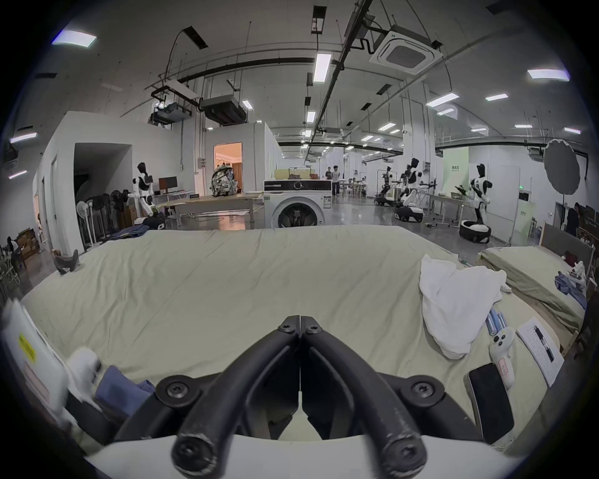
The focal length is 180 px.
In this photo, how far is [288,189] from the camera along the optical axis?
1.455 meters

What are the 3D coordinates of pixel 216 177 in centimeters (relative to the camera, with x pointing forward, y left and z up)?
(140.8, 73.5, 54.8)

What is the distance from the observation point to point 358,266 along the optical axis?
0.545m

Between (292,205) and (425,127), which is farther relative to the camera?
(425,127)

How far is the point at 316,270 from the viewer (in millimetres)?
533

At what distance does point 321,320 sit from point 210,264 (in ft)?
1.413

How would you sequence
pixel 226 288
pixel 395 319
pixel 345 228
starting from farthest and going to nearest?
1. pixel 345 228
2. pixel 226 288
3. pixel 395 319

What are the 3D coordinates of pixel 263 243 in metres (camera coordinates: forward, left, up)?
(0.755, 0.157, -0.018)

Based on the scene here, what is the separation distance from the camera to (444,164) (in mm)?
3681

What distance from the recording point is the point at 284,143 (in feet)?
24.133

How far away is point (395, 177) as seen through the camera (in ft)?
19.590

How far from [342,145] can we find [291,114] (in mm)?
2853

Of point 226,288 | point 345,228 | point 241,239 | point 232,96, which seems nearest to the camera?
point 226,288

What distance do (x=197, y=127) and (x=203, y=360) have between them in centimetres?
708.3

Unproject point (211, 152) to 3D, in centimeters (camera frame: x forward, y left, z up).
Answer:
(568.6, 332.4, 328.2)

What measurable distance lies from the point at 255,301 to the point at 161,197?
603.2 centimetres

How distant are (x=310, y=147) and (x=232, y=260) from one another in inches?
305.89

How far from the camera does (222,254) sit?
2.135ft

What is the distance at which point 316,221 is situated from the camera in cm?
157.8

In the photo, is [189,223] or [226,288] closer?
[226,288]

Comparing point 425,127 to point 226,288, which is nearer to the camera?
point 226,288

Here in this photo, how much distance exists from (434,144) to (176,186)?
30.398 ft

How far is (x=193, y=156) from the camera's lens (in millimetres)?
4975
